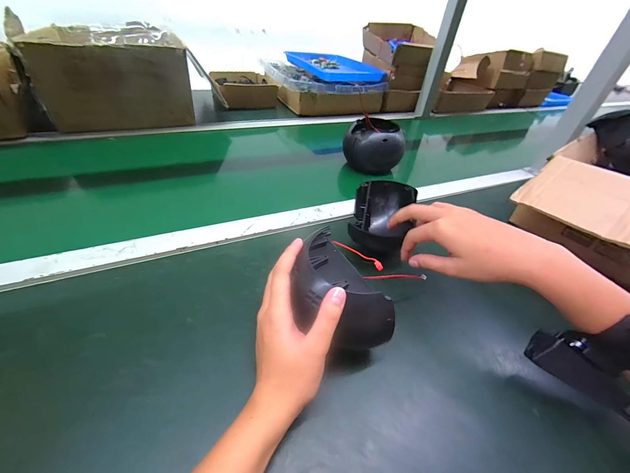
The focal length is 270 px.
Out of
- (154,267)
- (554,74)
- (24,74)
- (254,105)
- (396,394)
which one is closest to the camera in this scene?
(396,394)

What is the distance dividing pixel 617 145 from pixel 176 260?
2.479ft

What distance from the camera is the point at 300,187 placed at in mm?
952

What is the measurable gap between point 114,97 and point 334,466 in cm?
79.2

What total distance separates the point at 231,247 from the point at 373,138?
355mm

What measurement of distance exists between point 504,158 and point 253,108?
1.25 meters

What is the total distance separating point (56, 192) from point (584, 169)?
3.465ft

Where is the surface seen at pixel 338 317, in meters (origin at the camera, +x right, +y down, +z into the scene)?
(0.018, 0.065, 0.215)

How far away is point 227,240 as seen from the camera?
395mm

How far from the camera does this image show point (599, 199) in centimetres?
32.8

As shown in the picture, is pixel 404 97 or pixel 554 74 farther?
pixel 554 74

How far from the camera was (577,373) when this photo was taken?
0.23 metres

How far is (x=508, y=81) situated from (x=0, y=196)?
1743mm

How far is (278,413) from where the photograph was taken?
0.20m

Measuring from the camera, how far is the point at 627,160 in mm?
467

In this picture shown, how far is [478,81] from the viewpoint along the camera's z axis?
3.438ft

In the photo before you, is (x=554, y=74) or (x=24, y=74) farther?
(x=554, y=74)

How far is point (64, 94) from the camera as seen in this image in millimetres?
575

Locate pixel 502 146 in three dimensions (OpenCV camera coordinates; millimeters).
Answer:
(917, -440, 1325)

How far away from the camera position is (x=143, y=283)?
32.9cm

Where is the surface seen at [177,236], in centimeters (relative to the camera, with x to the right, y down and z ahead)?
(-19.7, 0.0, 38.7)

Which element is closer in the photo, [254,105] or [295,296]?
[295,296]

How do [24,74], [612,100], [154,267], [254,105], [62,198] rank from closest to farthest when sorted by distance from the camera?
1. [154,267]
2. [24,74]
3. [62,198]
4. [254,105]
5. [612,100]
